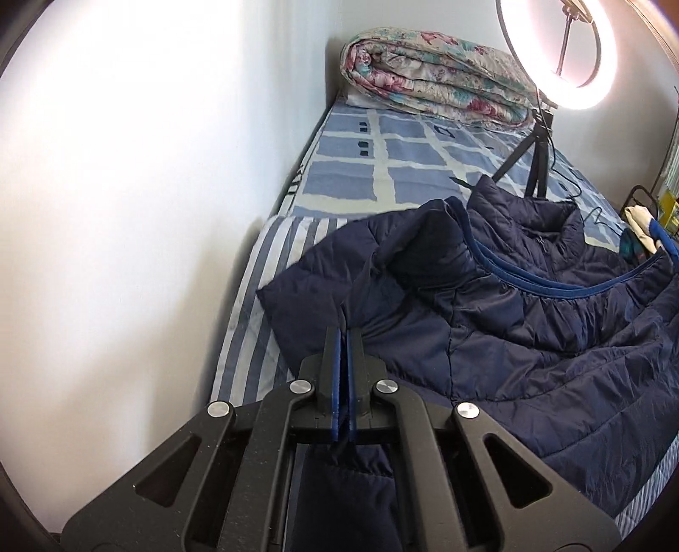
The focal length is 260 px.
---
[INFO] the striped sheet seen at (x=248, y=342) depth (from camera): 0.198 m.
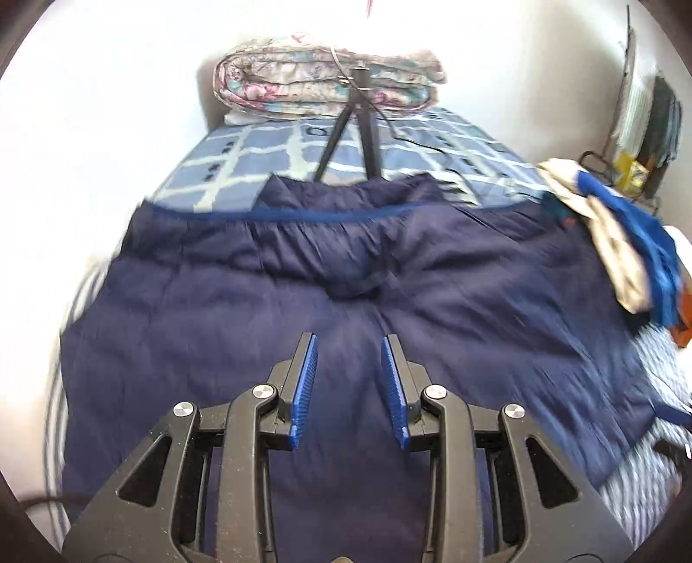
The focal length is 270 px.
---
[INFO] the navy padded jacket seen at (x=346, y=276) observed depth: 0.241 m.
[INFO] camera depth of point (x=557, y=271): 0.249 m.
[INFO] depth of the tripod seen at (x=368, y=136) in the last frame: 0.285 m.
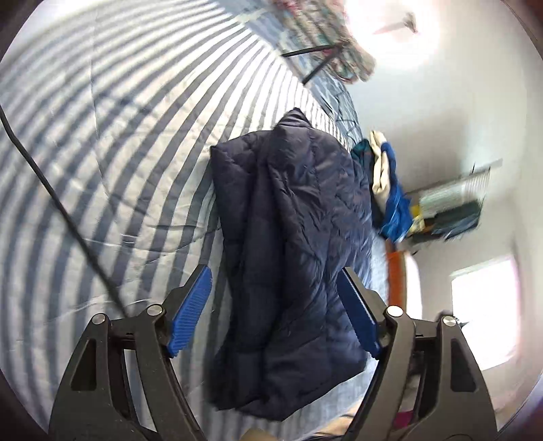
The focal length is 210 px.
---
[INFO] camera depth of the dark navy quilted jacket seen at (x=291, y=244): 0.184 m.
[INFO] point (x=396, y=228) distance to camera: 0.605 m.
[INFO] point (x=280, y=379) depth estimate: 0.143 m.
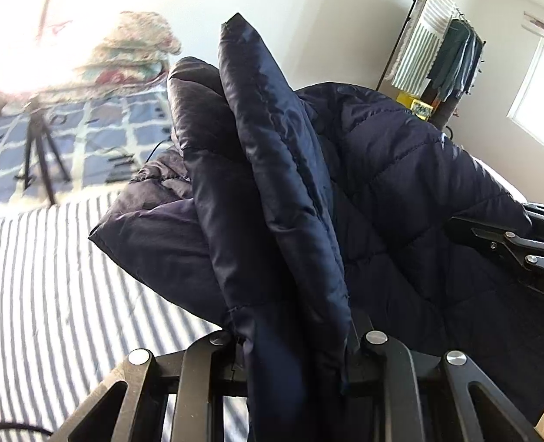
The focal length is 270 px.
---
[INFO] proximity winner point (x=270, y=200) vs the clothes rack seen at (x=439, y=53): Point (x=270, y=200).
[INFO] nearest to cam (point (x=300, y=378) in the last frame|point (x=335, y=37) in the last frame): Point (x=300, y=378) in the last frame.
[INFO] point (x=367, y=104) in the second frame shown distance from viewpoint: 0.260 m.
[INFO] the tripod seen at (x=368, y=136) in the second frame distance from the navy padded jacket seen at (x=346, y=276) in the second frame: 0.174 m.
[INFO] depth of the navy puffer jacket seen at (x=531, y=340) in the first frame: 0.178 m.
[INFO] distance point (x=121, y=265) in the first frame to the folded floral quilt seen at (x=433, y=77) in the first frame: 0.923 m.
